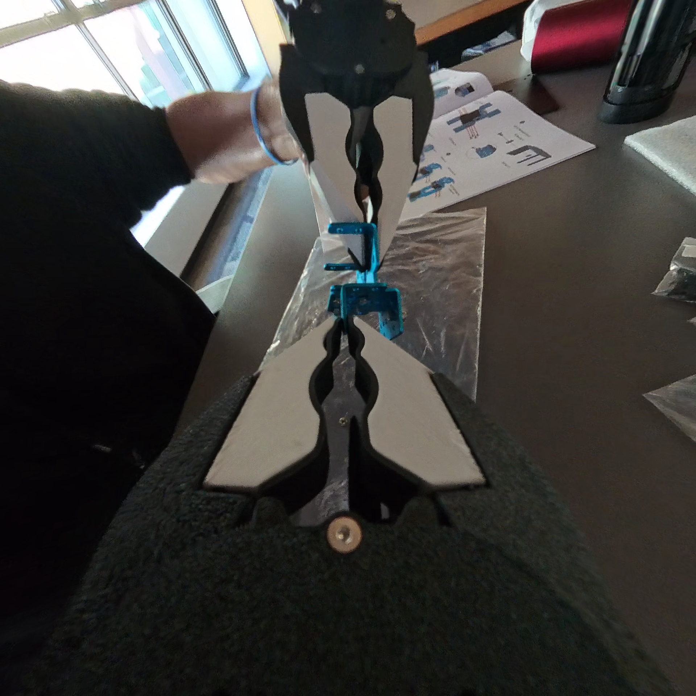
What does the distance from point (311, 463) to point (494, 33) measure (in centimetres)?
121.3

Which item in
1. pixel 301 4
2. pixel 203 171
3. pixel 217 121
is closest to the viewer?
pixel 301 4

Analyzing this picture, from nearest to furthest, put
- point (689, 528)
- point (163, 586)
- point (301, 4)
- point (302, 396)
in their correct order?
1. point (163, 586)
2. point (302, 396)
3. point (689, 528)
4. point (301, 4)

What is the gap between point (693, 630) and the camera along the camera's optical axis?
11.1 cm

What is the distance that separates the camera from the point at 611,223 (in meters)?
0.229

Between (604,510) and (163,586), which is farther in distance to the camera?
(604,510)

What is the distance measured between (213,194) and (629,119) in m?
2.751

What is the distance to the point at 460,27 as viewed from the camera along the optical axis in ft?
2.457

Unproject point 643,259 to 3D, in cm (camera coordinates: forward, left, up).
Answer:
(20.3, -20.5, 6.1)

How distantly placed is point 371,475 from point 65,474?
0.958 ft

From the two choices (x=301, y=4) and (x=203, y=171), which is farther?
(x=203, y=171)

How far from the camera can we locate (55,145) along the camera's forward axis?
0.269 m

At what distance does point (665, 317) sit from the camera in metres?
0.177

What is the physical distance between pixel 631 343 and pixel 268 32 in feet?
16.754

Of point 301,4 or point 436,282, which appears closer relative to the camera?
point 301,4

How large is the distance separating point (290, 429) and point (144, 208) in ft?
1.345

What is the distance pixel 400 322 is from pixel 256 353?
16.1 centimetres

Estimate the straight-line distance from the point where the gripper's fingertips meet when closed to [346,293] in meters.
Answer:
0.013

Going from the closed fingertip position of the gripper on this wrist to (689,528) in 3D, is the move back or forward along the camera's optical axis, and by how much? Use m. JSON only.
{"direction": "back", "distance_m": 0.027}

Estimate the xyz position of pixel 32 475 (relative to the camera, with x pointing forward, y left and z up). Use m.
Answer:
(0.218, 0.236, -0.095)

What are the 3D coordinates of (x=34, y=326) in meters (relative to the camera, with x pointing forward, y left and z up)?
(0.232, 0.249, 0.017)

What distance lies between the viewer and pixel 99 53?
189.7 centimetres

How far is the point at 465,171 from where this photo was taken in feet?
1.087

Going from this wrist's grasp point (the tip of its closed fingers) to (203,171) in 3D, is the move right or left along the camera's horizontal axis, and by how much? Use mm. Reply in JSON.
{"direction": "left", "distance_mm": 177}

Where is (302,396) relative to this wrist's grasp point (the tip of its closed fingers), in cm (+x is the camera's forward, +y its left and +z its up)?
(-6.6, 1.3, -3.0)

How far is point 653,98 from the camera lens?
0.271 meters

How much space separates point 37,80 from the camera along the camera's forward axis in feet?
5.150
